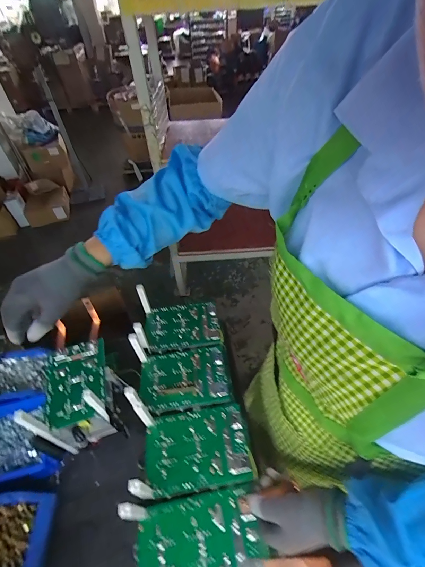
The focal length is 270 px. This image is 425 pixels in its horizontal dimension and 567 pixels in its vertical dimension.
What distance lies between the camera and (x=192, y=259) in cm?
143.7

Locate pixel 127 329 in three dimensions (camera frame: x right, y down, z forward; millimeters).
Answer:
(-510, 275, 1632)

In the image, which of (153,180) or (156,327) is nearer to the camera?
(153,180)

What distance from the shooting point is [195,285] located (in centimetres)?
181.7

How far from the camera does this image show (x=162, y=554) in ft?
1.19

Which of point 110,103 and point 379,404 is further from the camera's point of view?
point 110,103

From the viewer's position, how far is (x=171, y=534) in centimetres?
37.6

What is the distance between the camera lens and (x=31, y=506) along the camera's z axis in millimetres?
480

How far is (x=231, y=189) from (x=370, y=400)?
0.867ft

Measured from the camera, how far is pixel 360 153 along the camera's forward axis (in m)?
0.21

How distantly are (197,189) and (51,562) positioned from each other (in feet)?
2.12

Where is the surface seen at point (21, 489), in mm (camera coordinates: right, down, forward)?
(-337, 363, 480)

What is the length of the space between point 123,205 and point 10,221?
254.4 centimetres

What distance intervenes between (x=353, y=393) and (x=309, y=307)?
0.269 feet

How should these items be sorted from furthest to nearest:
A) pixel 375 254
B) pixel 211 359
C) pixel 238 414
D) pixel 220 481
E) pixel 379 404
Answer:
pixel 211 359
pixel 238 414
pixel 220 481
pixel 379 404
pixel 375 254

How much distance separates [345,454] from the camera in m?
0.38

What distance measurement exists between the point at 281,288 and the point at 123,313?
1.43 metres

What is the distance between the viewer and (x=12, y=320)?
1.221 ft

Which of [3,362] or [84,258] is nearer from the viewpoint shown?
[84,258]

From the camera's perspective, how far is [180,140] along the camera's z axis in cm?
125.2

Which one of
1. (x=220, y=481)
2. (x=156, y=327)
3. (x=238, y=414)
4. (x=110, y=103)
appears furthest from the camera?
(x=110, y=103)

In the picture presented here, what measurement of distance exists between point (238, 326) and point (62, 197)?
1899mm

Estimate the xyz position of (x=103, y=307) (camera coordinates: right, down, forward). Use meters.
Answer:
(-0.594, 0.131, 1.477)
